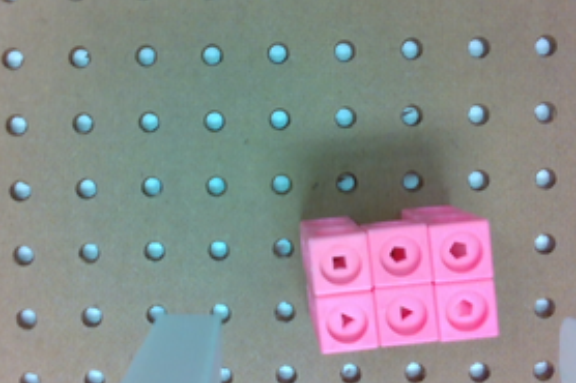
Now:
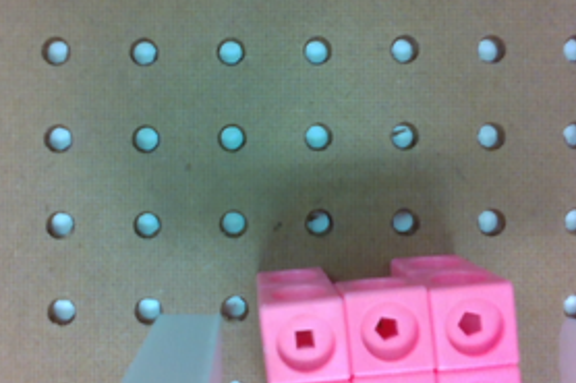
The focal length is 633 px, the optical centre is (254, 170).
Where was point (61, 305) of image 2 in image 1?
[153, 246]
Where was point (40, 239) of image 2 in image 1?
[137, 197]
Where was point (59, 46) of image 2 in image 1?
[148, 51]
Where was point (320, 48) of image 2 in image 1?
[346, 49]
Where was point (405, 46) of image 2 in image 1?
[411, 46]
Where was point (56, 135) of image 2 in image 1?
[147, 119]
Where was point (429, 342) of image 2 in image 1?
[428, 263]
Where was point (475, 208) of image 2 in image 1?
[466, 169]
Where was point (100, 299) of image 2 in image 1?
[182, 241]
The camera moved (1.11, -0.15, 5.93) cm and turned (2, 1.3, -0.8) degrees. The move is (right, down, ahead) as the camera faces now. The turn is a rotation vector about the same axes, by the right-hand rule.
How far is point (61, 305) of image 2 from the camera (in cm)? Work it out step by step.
Same point in image 1: (153, 246)
Lens distortion: small
With the camera's turn undone = (153, 246) rotated by (-2, -1.3, 0.8) degrees = (136, 267)
Shift in x = 136 − 61 = 75 px
Pixels from centre = 136 − 254 = -118 px
Depth = (focal length × move right − pixels from centre × move ahead) ÷ shift = (633 × 1.11 − (-118) × 5.93) ÷ 75 = (702.63 − (-699.74)) ÷ 75 = 1402.37 ÷ 75 = 18.7 cm
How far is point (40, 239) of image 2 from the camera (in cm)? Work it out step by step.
Same point in image 1: (137, 197)
Lens distortion: small
With the camera's turn undone = (137, 197) rotated by (-2, -1.3, 0.8) degrees = (121, 218)
Shift in x = 121 − 40 = 81 px
Pixels from centre = 121 − 254 = -133 px
Depth = (focal length × move right − pixels from centre × move ahead) ÷ shift = (633 × 1.11 − (-133) × 5.93) ÷ 81 = (702.63 − (-788.69)) ÷ 81 = 1491.32 ÷ 81 = 18.4 cm
